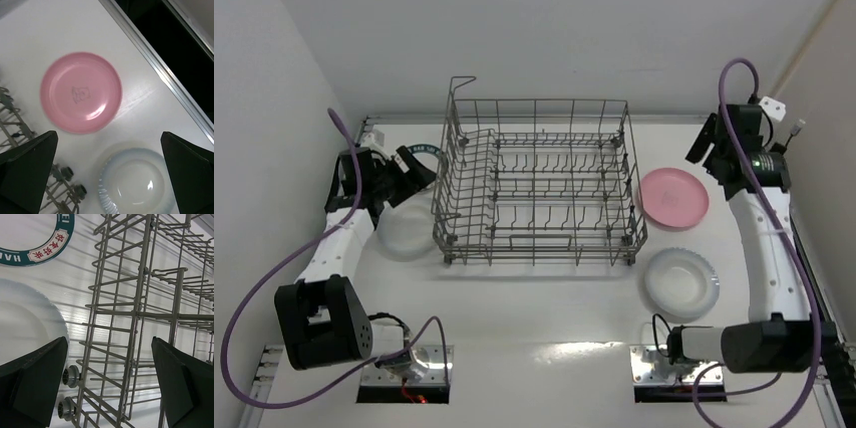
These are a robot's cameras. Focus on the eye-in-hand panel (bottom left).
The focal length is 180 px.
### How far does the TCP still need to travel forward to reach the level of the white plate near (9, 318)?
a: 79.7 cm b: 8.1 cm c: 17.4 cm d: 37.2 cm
b

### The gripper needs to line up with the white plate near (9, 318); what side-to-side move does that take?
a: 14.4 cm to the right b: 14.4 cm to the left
b

